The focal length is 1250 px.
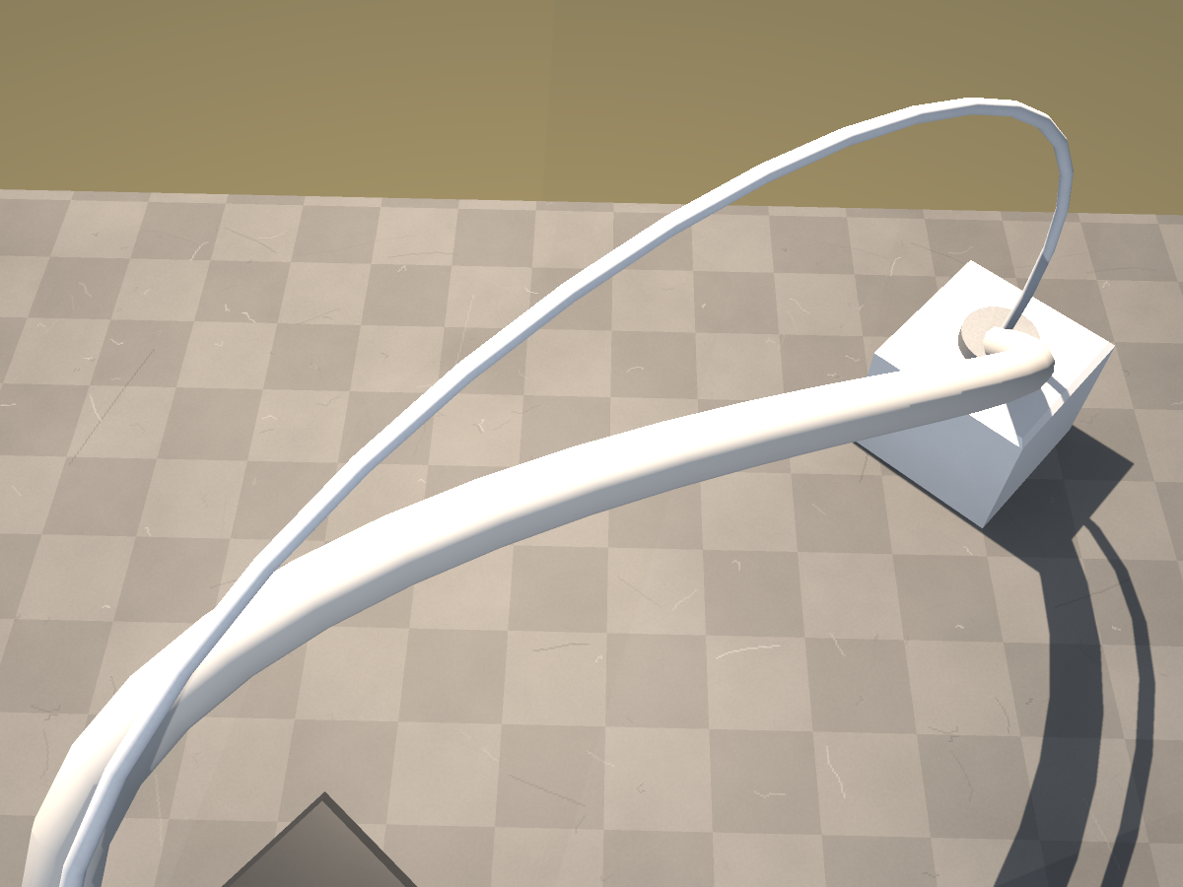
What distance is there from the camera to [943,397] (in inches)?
10.88

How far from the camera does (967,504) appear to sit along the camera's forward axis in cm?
43.4

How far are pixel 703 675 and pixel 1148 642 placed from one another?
0.15 meters

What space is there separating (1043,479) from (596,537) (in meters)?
0.16

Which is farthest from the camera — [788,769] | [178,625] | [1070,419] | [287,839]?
[1070,419]

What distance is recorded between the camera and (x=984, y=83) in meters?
1.92

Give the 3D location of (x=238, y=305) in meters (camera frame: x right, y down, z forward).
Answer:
(-0.140, -0.055, 0.496)

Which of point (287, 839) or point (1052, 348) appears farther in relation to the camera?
point (1052, 348)

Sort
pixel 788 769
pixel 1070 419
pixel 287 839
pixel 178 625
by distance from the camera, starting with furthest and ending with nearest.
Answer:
pixel 1070 419
pixel 178 625
pixel 788 769
pixel 287 839

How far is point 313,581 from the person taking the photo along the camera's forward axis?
20.4 centimetres

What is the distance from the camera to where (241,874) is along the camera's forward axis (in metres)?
0.26

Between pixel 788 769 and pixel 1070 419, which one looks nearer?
pixel 788 769

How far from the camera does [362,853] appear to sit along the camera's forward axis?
0.872ft

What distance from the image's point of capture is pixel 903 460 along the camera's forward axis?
44.4 cm

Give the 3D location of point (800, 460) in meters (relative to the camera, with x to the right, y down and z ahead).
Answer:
(0.076, 0.006, 0.455)

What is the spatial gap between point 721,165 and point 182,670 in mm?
1704

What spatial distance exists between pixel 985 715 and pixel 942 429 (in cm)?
9.4

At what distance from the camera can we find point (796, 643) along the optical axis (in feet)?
1.35

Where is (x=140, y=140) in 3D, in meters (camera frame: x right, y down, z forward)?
(-0.659, -0.443, 1.829)

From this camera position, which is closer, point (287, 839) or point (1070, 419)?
point (287, 839)

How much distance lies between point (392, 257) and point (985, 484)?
0.25 metres

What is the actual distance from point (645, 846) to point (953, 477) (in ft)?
0.54

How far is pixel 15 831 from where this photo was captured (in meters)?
0.37
